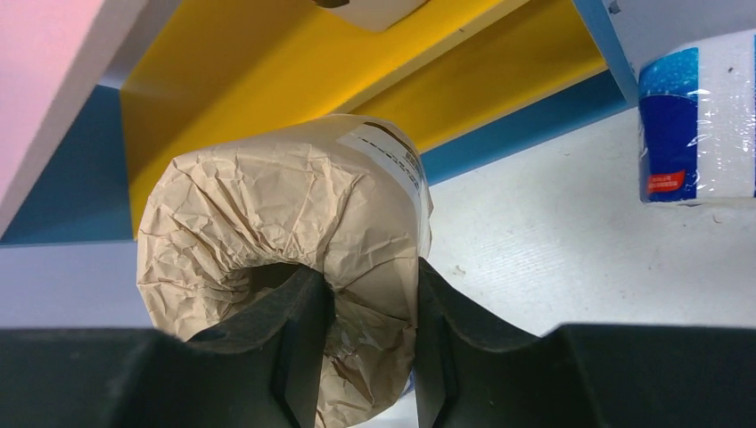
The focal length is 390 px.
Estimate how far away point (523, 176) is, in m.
0.439
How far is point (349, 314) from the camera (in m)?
0.119
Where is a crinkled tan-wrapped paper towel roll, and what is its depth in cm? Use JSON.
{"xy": [277, 205], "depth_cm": 11.3}
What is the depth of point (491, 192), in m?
0.464
